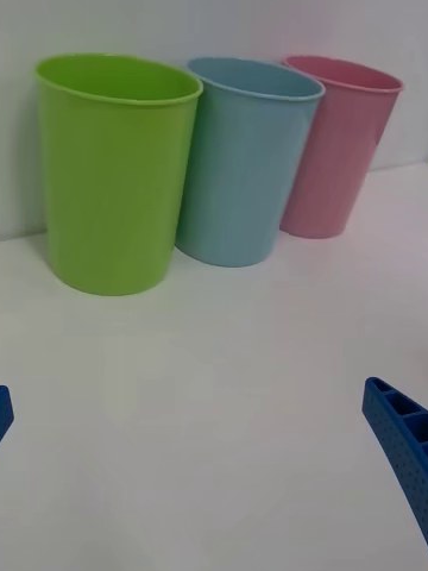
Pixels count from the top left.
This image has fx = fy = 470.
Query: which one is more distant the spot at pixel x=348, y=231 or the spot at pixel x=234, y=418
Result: Looks like the spot at pixel x=348, y=231.
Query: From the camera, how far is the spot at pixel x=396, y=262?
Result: Its depth is about 688 mm.
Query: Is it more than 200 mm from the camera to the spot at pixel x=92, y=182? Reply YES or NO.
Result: YES
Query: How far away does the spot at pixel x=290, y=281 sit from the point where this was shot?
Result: 606 mm, roughly.
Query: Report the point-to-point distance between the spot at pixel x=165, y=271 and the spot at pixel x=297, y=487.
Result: Close to 288 mm.
